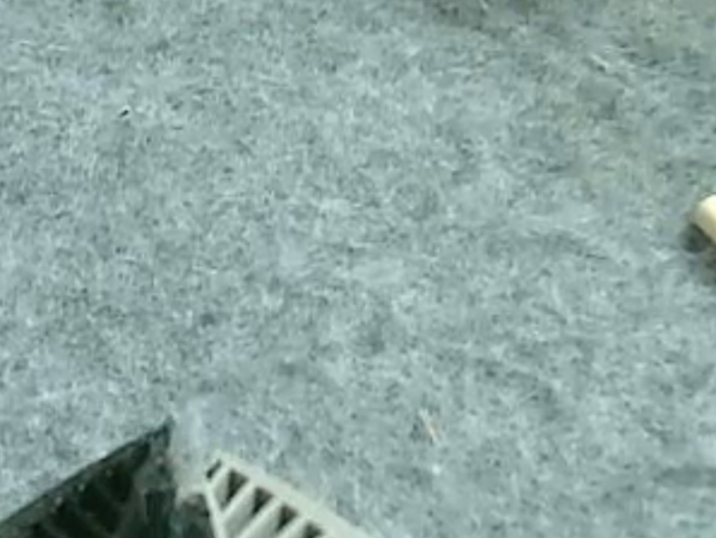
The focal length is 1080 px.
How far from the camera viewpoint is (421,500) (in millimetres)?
165

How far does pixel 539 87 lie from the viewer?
0.641ft

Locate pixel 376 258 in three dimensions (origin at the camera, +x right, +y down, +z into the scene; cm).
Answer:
(0.3, -0.2, 18.1)

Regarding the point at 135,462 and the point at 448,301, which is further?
the point at 448,301

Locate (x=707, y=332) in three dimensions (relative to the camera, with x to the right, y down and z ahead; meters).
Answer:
(0.054, 0.010, 0.177)

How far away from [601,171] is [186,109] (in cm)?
7.2

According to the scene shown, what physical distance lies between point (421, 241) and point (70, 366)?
0.06 m

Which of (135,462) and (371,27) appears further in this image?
(371,27)

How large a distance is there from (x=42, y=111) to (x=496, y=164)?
0.266 ft

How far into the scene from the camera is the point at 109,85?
19.5cm

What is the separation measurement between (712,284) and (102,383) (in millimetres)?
98

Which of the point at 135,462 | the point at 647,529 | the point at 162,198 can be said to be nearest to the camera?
the point at 135,462

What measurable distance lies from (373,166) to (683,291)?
0.05 meters

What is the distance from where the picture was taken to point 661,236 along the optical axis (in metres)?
0.18

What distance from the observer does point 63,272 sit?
0.18m

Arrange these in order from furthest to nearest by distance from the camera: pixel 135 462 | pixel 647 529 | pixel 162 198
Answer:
pixel 162 198 → pixel 647 529 → pixel 135 462

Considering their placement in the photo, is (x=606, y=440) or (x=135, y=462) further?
(x=606, y=440)

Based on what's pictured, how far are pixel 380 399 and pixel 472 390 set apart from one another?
0.01 meters

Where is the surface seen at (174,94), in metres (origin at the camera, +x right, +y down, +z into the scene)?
(-0.033, -0.032, 0.194)

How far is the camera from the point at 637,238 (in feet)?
0.60

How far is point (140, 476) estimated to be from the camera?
0.12 metres

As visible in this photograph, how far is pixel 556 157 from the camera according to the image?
190mm

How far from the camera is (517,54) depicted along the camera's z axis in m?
0.20
